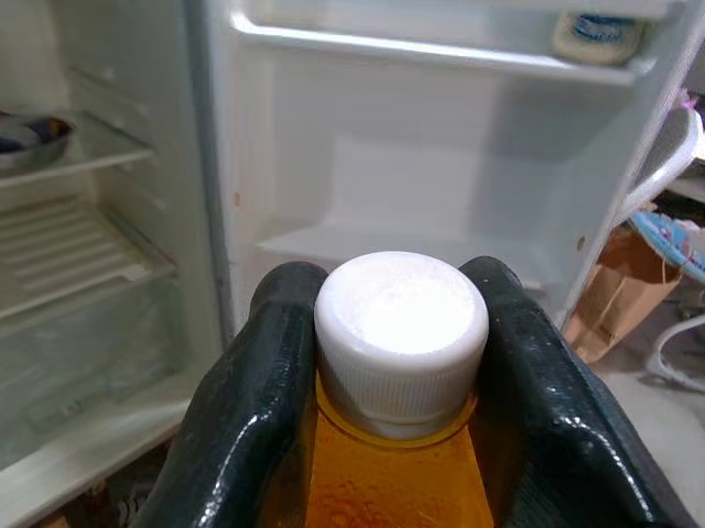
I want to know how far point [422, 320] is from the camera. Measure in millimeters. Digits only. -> 68
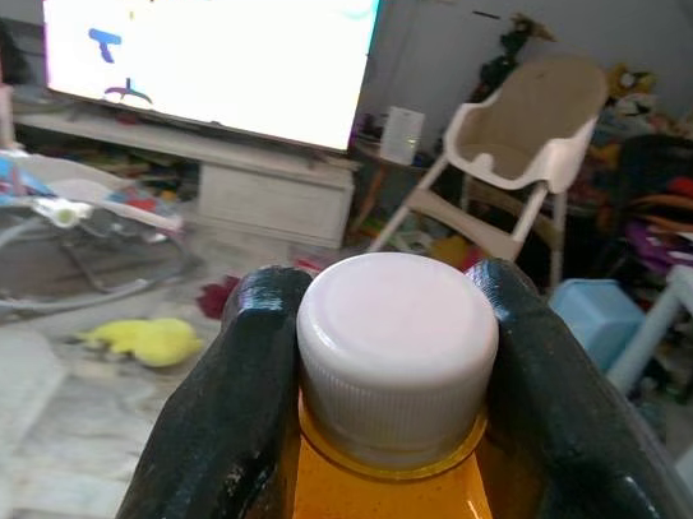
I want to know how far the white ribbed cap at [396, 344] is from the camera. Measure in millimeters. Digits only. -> 65
